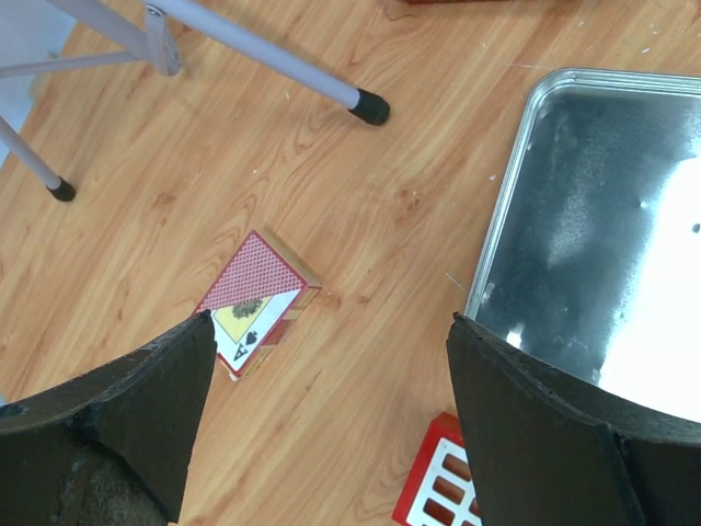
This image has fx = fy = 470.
Where along the depth axis is the point at (362, 116), counting from the camera?
a. 526 millimeters
b. 325 millimeters
b
What's the distance from my viewpoint to the counter seen at (389, 209)?
a. 185 millimeters
b. 329 millimeters
b
What's the depth to the point at (631, 185)?
a. 1443 millimeters
b. 470 millimeters
c. 268 millimeters
d. 823 millimeters
c
Say which is nearer to the lens: the point at (286, 364) or the flat lid seen at (629, 186).
a. the point at (286, 364)
b. the flat lid seen at (629, 186)
b
distance the counter seen at (389, 209) and the flat lid seen at (629, 186)
a. 143 millimeters
b. 74 millimeters
c. 20 millimeters
d. 38 millimeters
a
depth of the point at (574, 39)
a. 596 millimeters
b. 290 millimeters
c. 141 millimeters
b
Let me know the depth of the point at (553, 158).
a. 528 millimeters
b. 286 millimeters
b
